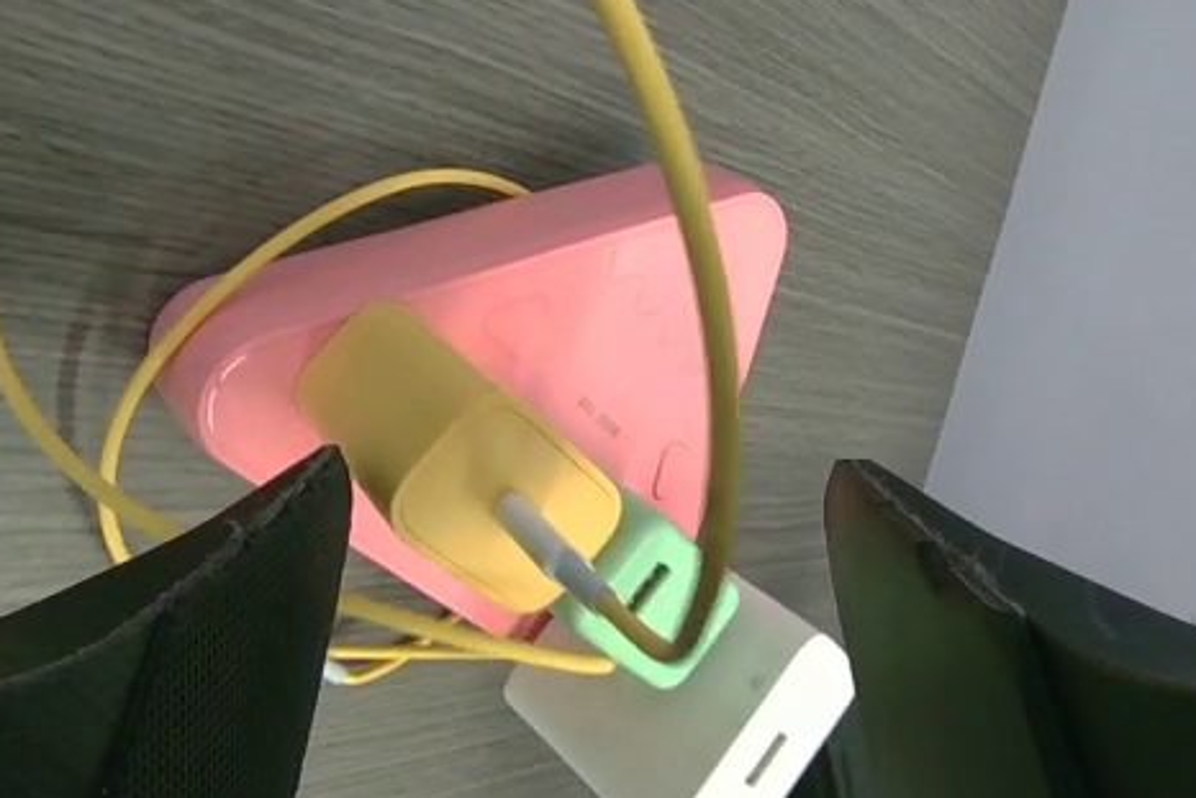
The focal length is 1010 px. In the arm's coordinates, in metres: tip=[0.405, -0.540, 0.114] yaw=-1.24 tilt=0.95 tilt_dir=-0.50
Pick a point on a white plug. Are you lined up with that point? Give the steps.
White plug: at (699, 760)
Spot straight below the gripper: (547, 466)
Error right in the picture ≈ 0.030 m
Error up in the picture ≈ -0.067 m
Picture right, in the arm's axes = (cos(yaw), sin(yaw)) = (cos(-1.24), sin(-1.24)) = (0.325, -0.946)
Picture up, in the arm's axes = (-sin(yaw), cos(yaw)) = (0.946, 0.325)
Move = error right × picture right + error up × picture up = 0.030 × (0.325, -0.946) + (-0.067) × (0.946, 0.325) = (-0.054, -0.050) m
Goal = tip + move = (0.405, -0.540) + (-0.054, -0.050) = (0.351, -0.590) m
Length of the move = √((-0.054)² + (-0.050)²) = 0.074 m
Lined up (within 0.02 m)? 0.074 ≥ 0.02, so no
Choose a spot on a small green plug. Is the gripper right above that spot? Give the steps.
Small green plug: at (653, 563)
Spot straight below the gripper: (547, 466)
Error right in the picture ≈ 0.022 m
Error up in the picture ≈ -0.023 m
Picture right, in the arm's axes = (cos(yaw), sin(yaw)) = (cos(-1.24), sin(-1.24)) = (0.325, -0.946)
Picture up, in the arm's axes = (-sin(yaw), cos(yaw)) = (0.946, 0.325)
Move = error right × picture right + error up × picture up = 0.022 × (0.325, -0.946) + (-0.023) × (0.946, 0.325) = (-0.015, -0.028) m
Goal = tip + move = (0.405, -0.540) + (-0.015, -0.028) = (0.390, -0.568) m
Length of the move = √((-0.015)² + (-0.028)²) = 0.032 m
Lined up (within 0.02 m)? 0.032 ≥ 0.02, so no
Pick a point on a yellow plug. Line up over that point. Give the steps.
Yellow plug: at (437, 440)
Spot straight below the gripper: (547, 466)
Error right in the picture ≈ -0.018 m
Error up in the picture ≈ 0.008 m
Picture right, in the arm's axes = (cos(yaw), sin(yaw)) = (cos(-1.24), sin(-1.24)) = (0.325, -0.946)
Picture up, in the arm's axes = (-sin(yaw), cos(yaw)) = (0.946, 0.325)
Move = error right × picture right + error up × picture up = -0.018 × (0.325, -0.946) + 0.008 × (0.946, 0.325) = (0.002, 0.020) m
Goal = tip + move = (0.405, -0.540) + (0.002, 0.020) = (0.407, -0.520) m
Length of the move = √(0.002² + 0.020²) = 0.02010 m
Lined up already (within 0.02 m)? 0.02010 ≥ 0.02, so no
